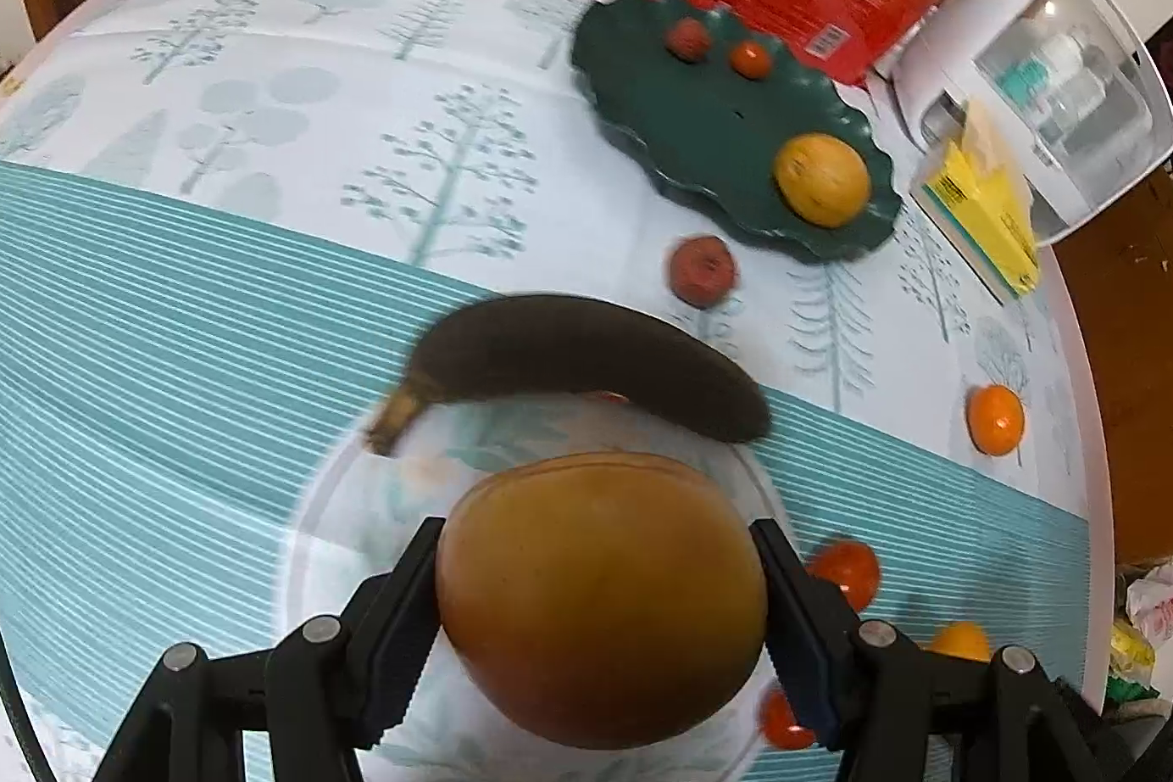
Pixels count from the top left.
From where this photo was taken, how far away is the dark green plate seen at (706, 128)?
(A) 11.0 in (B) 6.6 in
A
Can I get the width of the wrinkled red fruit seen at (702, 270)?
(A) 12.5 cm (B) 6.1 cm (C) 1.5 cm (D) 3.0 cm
D
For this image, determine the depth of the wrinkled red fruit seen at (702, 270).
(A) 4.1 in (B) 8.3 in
B
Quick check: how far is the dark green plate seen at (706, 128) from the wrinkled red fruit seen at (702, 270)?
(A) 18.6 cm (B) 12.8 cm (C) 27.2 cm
B
